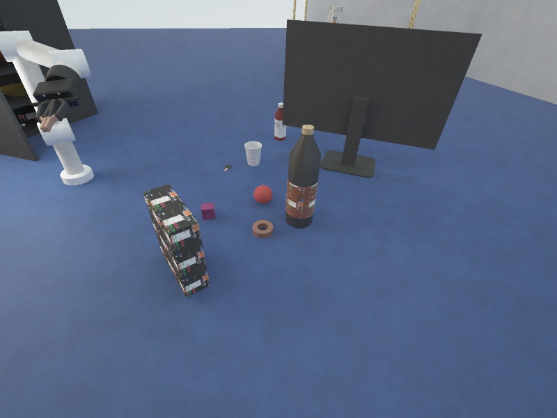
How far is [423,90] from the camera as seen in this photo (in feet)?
3.170

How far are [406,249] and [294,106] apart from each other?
68.9cm

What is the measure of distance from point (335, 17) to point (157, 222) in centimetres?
211.0

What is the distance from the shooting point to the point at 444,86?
0.941 m

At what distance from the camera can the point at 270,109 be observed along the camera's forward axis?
172.1 centimetres

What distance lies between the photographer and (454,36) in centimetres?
85.9

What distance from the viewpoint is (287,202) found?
86.1 centimetres

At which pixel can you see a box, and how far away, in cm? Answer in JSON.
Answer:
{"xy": [178, 238], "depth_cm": 57.1}

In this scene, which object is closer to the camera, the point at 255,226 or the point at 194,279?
the point at 194,279

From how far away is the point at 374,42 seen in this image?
0.933 metres

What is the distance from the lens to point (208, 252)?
0.795 m

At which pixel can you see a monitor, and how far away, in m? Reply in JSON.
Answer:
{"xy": [372, 85], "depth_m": 1.008}

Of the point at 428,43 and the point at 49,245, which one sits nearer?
the point at 49,245

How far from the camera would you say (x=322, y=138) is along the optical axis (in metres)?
1.410

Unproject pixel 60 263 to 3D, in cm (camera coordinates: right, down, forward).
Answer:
(-57.3, 14.4, 74.7)

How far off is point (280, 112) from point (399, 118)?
1.688 ft

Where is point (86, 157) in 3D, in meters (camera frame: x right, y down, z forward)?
(-0.802, -0.217, 1.190)

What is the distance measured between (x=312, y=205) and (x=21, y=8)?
142.5 cm

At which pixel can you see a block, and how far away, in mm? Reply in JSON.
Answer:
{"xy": [207, 211], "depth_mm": 882}

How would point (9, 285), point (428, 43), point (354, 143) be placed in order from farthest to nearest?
1. point (354, 143)
2. point (428, 43)
3. point (9, 285)
